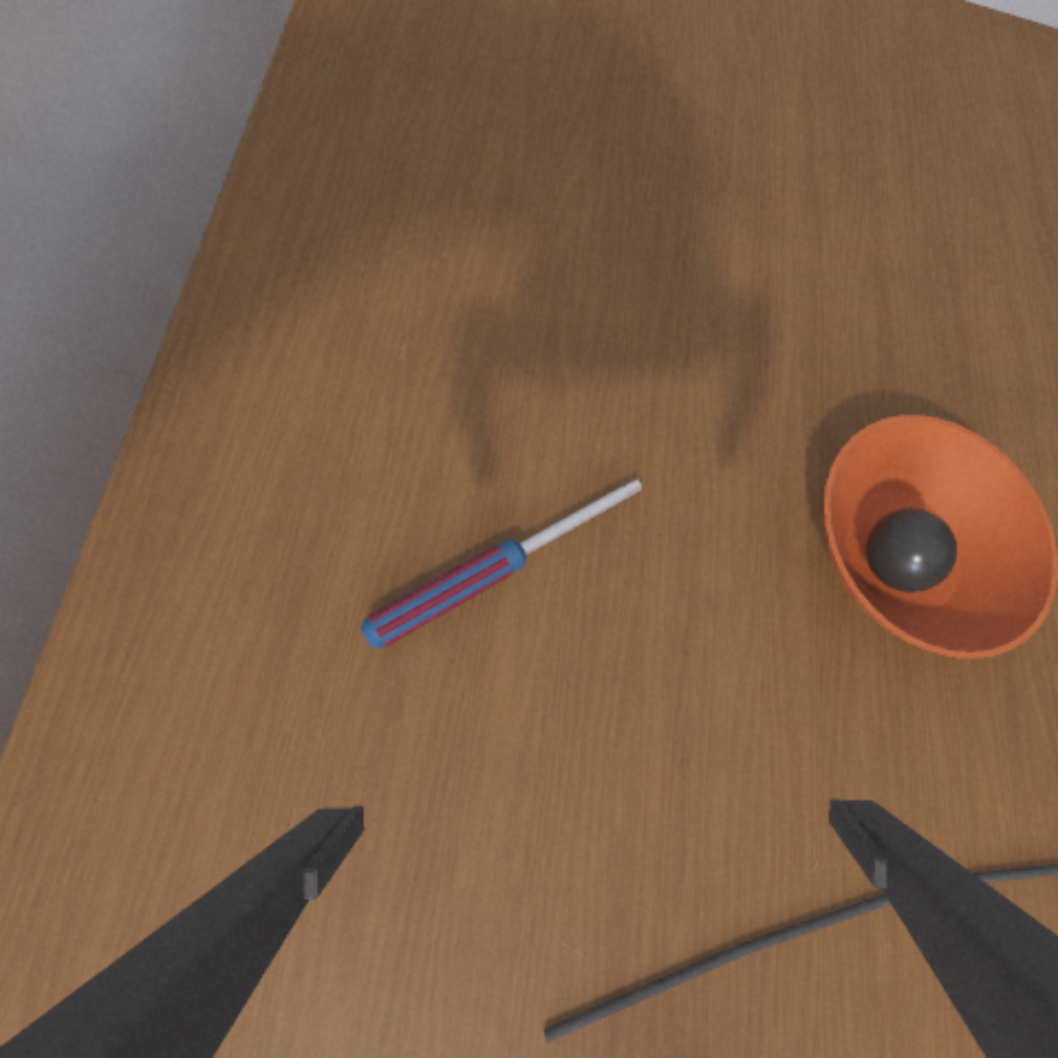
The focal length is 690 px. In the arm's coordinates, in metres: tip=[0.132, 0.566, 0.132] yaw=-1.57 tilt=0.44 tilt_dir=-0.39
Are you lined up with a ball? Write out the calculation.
Ball: pixel (911, 549)
Spot straight below the gripper: (531, 798)
Error right in the image ≈ 0.172 m
Error up in the image ≈ 0.109 m
Image right, in the arm's axes = (cos(yaw), sin(yaw)) = (cos(-1.57), sin(-1.57)) = (0.001, -1.000)
Image up, in the arm's axes = (-sin(yaw), cos(yaw)) = (1.000, 0.001)
Move = error right × image right + error up × image up = 0.172 × (0.001, -1.000) + 0.109 × (1.000, 0.001) = (0.109, -0.172) m
Target = tip + move = (0.132, 0.566) + (0.109, -0.172) = (0.241, 0.394) m
Distance to move = √(0.109² + (-0.172)²) = 0.204 m
Lined up (within 0.02 m)? 0.204 ≥ 0.02, so no
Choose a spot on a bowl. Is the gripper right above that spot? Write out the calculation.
Bowl: pixel (981, 519)
Spot straight below the gripper: (531, 798)
Error right in the image ≈ 0.241 m
Error up in the image ≈ 0.141 m
Image right, in the arm's axes = (cos(yaw), sin(yaw)) = (cos(-1.57), sin(-1.57)) = (0.001, -1.000)
Image up, in the arm's axes = (-sin(yaw), cos(yaw)) = (1.000, 0.001)
Move = error right × image right + error up × image up = 0.241 × (0.001, -1.000) + 0.141 × (1.000, 0.001) = (0.141, -0.241) m
Target = tip + move = (0.132, 0.566) + (0.141, -0.241) = (0.273, 0.325) m
Distance to move = √(0.141² + (-0.241)²) = 0.279 m
Lined up (within 0.02 m)? 0.279 ≥ 0.02, so no
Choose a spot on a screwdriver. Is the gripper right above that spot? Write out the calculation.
Screwdriver: pixel (472, 576)
Spot straight below the gripper: (531, 798)
Error right in the image ≈ -0.031 m
Error up in the image ≈ 0.094 m
Image right, in the arm's axes = (cos(yaw), sin(yaw)) = (cos(-1.57), sin(-1.57)) = (0.001, -1.000)
Image up, in the arm's axes = (-sin(yaw), cos(yaw)) = (1.000, 0.001)
Move = error right × image right + error up × image up = -0.031 × (0.001, -1.000) + 0.094 × (1.000, 0.001) = (0.094, 0.031) m
Target = tip + move = (0.132, 0.566) + (0.094, 0.031) = (0.226, 0.597) m
Distance to move = √(0.094² + 0.031²) = 0.099 m
Lined up (within 0.02 m)? 0.099 ≥ 0.02, so no
